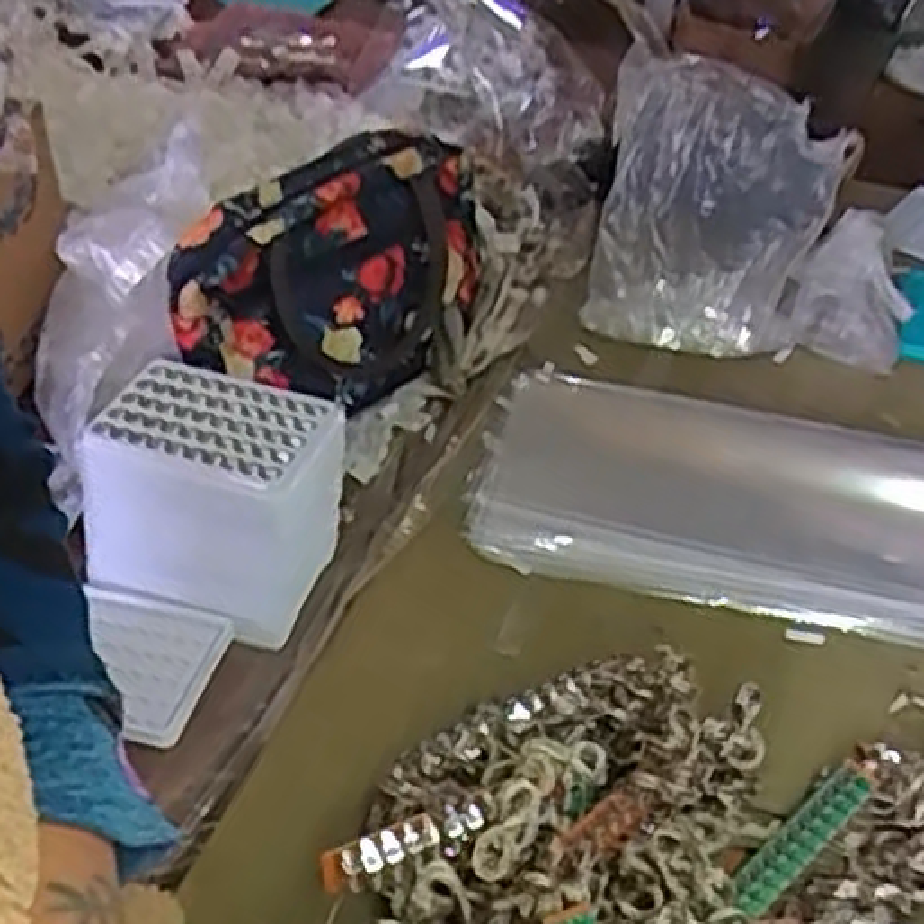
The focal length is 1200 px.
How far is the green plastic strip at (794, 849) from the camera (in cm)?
59.2
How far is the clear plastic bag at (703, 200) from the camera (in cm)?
89.4
